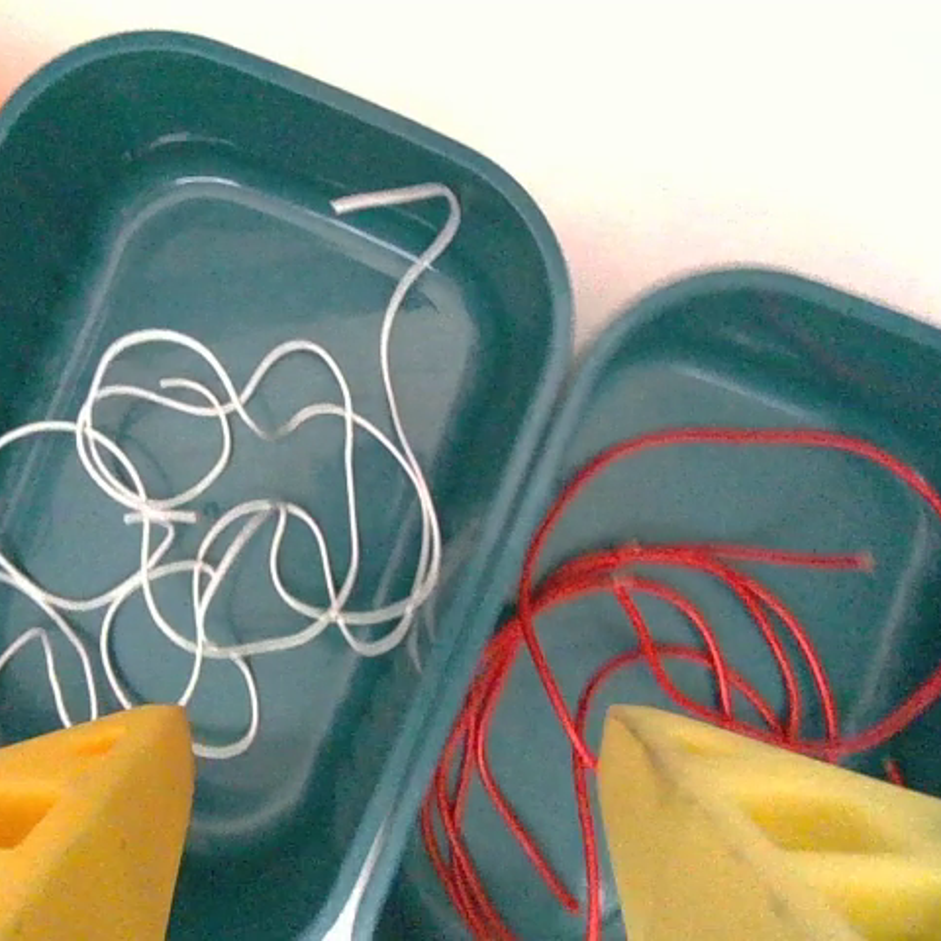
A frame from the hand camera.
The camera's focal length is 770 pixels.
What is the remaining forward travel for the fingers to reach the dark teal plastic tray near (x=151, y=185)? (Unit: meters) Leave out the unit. 0.198
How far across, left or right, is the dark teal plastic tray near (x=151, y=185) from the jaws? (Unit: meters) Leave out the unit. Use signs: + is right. -0.081
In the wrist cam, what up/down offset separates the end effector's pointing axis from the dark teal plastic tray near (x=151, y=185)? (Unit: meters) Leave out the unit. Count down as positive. -0.043
